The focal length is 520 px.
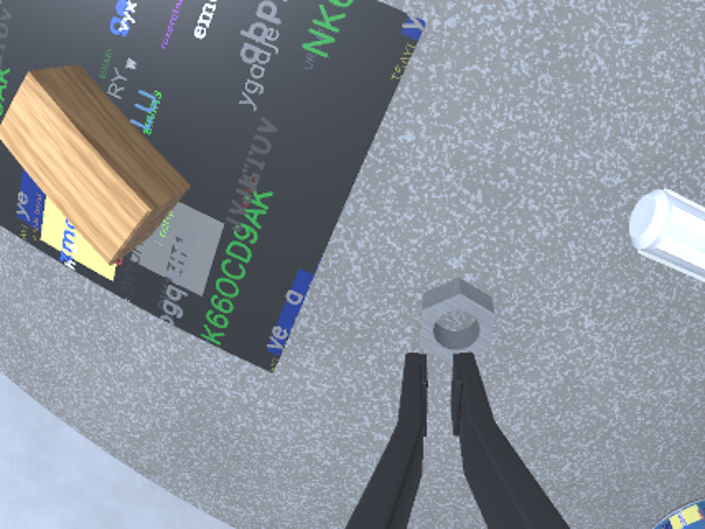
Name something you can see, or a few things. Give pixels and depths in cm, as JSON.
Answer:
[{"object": "book", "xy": [193, 81], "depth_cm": 15.6}, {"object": "block", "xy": [89, 160], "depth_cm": 14.1}, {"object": "nut", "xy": [460, 338], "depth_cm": 18.9}]

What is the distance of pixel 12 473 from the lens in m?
0.456

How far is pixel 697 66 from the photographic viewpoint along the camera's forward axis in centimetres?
14.1

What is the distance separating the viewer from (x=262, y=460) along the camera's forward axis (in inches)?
9.42

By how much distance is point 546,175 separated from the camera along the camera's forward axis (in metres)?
0.166

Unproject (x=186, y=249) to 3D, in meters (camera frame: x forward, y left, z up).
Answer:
(0.181, 0.060, 0.005)

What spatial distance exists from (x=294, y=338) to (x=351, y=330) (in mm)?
24

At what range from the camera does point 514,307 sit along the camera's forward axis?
0.613 feet

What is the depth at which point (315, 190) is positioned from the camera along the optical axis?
0.165 m

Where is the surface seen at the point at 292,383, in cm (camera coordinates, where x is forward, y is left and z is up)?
(21.6, 2.6, -5.1)

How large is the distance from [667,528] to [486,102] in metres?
0.236

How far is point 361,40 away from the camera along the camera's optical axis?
0.471 feet

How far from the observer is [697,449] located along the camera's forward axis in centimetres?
20.4
